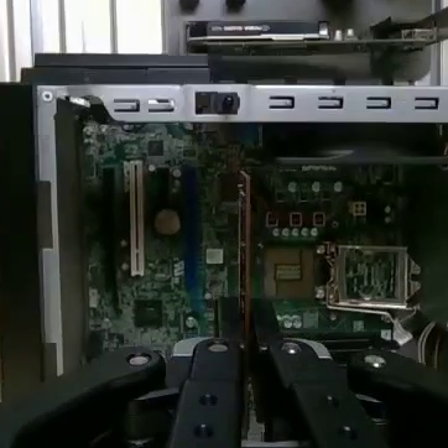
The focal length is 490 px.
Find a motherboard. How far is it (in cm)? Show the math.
Position in the image: (198, 218)
Endpoints: (88, 239), (401, 229)
Apparent span = √((401 - 88)² + (239 - 229)²) = 313 px
Actual span ≈ 24.6 cm
Distance from the camera = focal length · actual span / apparent span = 490 · 24.6 / 313 = 38.5 cm
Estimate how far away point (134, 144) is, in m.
0.374
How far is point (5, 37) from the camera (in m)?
0.372
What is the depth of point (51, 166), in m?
0.222
